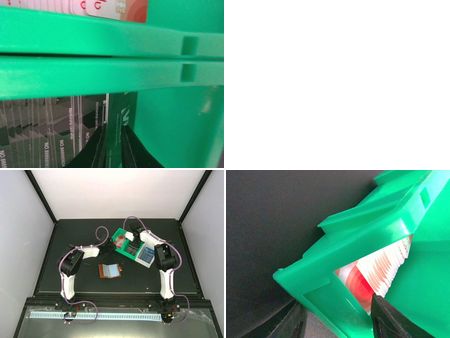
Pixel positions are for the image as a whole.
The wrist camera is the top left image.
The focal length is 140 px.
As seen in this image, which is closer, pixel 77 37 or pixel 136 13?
pixel 77 37

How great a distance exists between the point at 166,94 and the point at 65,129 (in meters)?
0.086

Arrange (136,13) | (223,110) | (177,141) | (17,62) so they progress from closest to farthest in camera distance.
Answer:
1. (17,62)
2. (223,110)
3. (177,141)
4. (136,13)

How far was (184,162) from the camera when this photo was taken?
8.5 cm

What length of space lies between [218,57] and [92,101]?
9.2cm

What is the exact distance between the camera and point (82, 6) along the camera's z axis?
94 mm

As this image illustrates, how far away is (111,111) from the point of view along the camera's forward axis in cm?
10.8

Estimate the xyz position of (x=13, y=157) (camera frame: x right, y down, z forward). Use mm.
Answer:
(-78, 59, 109)

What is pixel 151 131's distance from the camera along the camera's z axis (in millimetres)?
110

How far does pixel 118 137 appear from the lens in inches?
4.51

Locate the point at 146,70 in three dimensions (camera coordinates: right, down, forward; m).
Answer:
(0.013, -0.005, 0.048)

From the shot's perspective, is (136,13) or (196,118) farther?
(136,13)

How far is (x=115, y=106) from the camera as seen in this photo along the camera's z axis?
0.362 feet

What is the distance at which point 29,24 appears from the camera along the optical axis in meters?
0.035

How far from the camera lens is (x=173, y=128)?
91 millimetres

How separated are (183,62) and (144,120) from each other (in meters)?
0.077

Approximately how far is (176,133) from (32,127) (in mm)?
107
